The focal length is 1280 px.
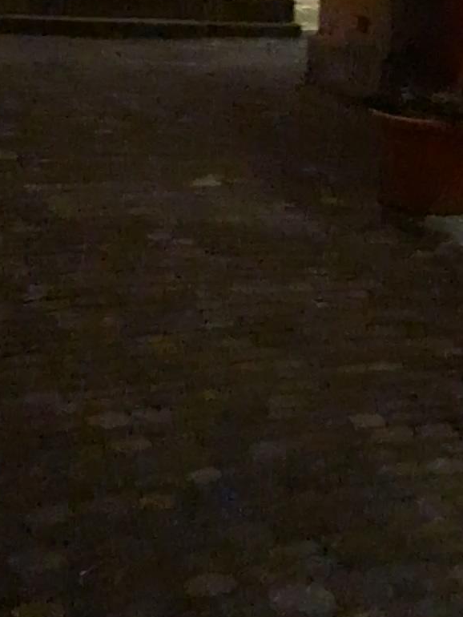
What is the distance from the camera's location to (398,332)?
11.5 feet

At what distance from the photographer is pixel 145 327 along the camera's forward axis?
3.49m

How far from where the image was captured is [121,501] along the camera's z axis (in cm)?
262

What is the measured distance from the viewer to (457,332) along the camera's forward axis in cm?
352

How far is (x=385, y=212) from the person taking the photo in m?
4.55

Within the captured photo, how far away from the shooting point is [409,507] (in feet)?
8.64

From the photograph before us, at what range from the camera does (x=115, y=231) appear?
4.26 meters
